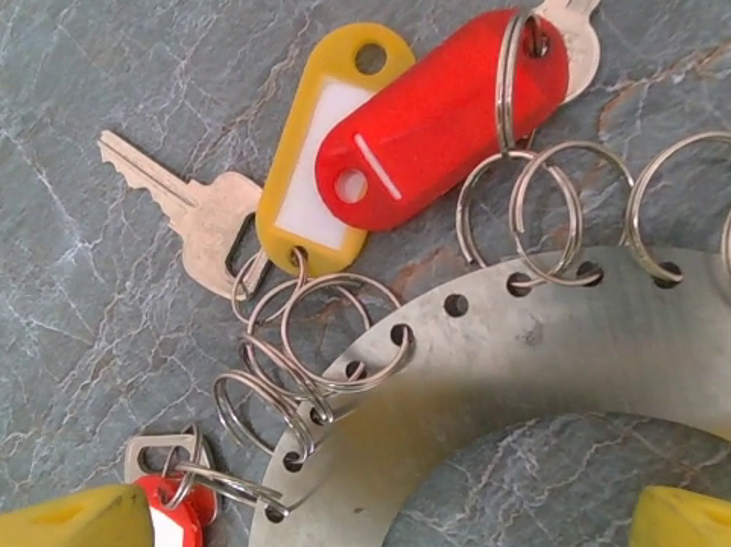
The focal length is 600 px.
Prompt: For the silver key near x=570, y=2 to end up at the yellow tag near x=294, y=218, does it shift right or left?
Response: left

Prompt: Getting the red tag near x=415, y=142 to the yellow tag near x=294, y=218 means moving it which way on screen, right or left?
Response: left

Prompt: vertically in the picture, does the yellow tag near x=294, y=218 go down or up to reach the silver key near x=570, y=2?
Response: up

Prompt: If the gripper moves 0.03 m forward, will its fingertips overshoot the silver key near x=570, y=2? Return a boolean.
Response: false

